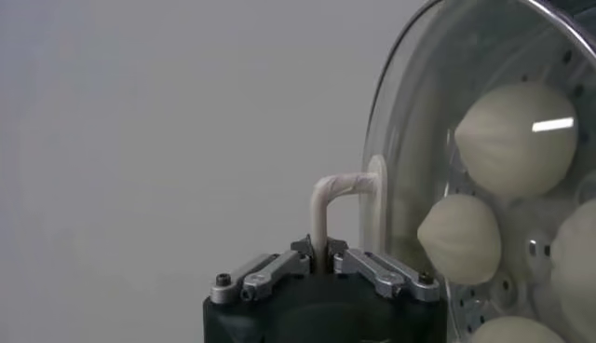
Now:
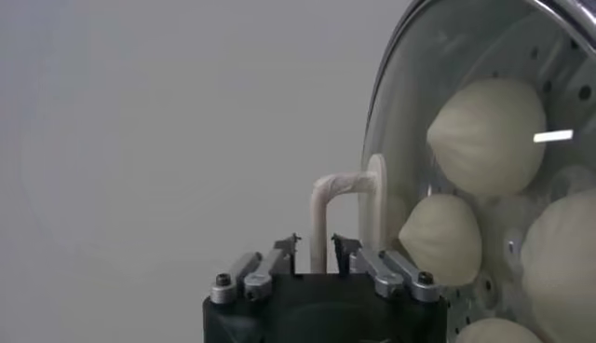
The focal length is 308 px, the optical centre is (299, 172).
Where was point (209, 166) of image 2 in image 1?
[221, 159]
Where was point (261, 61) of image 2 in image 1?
[276, 57]
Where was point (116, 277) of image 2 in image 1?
[125, 264]
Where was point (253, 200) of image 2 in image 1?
[263, 195]
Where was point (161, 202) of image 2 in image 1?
[172, 192]
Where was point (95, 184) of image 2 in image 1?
[107, 171]
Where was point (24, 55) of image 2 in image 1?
[43, 41]
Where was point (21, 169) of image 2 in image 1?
[36, 153]
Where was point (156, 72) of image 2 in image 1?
[172, 63]
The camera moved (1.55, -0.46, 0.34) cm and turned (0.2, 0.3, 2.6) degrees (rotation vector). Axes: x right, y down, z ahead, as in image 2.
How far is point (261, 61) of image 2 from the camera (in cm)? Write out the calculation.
Match in image 1: (276, 57)
Lens distortion: small
Without the rotation = (276, 57) rotated by (-0.2, -0.3, -2.6) degrees = (269, 59)
Disparity in x = 269 − 261 = 8 px, too small to triangulate
Depth ≈ 56.3 cm
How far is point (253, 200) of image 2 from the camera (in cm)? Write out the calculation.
Match in image 1: (263, 195)
Lens distortion: small
Without the rotation = (263, 195) rotated by (-0.2, -0.3, -2.6) degrees = (262, 198)
Disparity in x = 262 − 253 = 9 px, too small to triangulate
Depth ≈ 53.0 cm
